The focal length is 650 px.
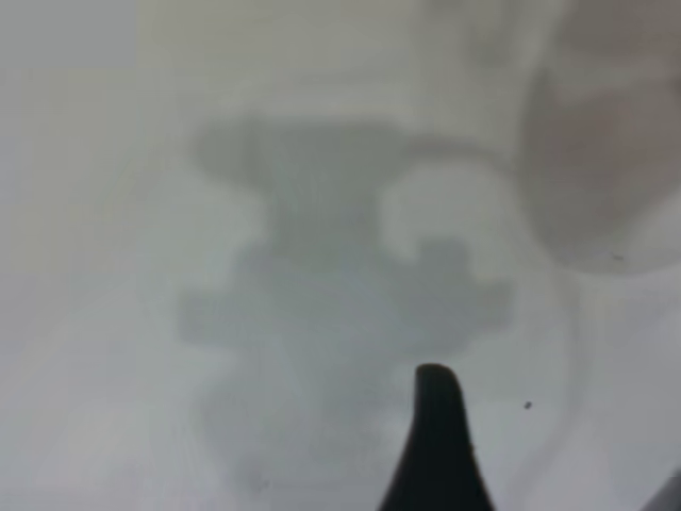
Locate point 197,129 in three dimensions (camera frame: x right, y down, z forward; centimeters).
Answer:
(-6.8, -6.0, 29.5)

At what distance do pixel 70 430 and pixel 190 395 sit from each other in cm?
5.8

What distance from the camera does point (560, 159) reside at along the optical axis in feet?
1.029

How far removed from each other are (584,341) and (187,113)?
8.71 inches

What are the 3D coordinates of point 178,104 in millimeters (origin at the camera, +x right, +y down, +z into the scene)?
(-76, -71, 292)

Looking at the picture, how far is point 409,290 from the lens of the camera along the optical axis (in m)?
0.317

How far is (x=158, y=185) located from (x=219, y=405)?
0.109 m

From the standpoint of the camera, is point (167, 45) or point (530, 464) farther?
point (530, 464)

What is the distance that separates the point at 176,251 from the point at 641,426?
25.0 cm

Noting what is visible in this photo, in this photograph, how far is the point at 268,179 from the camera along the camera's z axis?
0.302m

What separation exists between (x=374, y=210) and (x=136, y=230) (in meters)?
0.110

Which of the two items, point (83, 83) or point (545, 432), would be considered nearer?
point (83, 83)

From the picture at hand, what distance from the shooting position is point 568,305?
1.069ft

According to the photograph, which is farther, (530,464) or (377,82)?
(530,464)

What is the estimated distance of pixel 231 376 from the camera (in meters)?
0.315

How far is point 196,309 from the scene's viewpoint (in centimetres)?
30.8

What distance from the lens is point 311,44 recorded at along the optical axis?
0.965ft

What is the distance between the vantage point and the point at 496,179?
0.312 metres

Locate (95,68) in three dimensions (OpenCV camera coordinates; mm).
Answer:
(-110, -85, 287)

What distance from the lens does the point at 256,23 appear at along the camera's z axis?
29.0 centimetres

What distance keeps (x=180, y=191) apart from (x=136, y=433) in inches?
4.67
